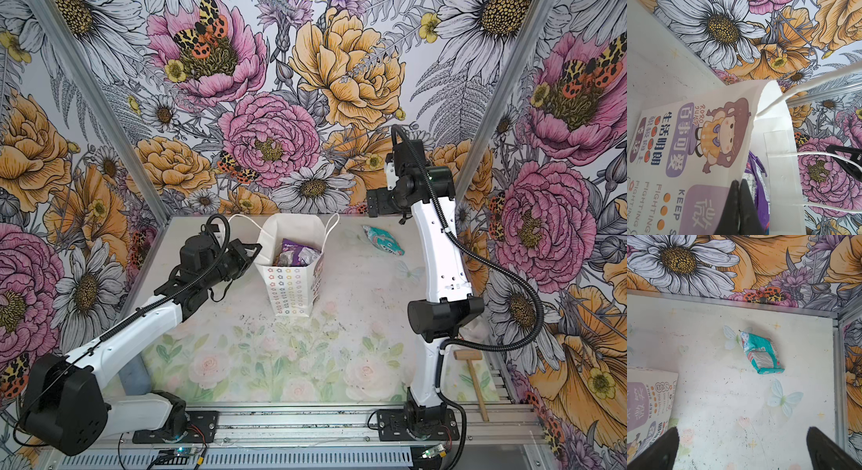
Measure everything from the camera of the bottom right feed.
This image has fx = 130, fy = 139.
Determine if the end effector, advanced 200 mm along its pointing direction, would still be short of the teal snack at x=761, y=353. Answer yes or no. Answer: yes
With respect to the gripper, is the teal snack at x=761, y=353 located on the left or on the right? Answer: right
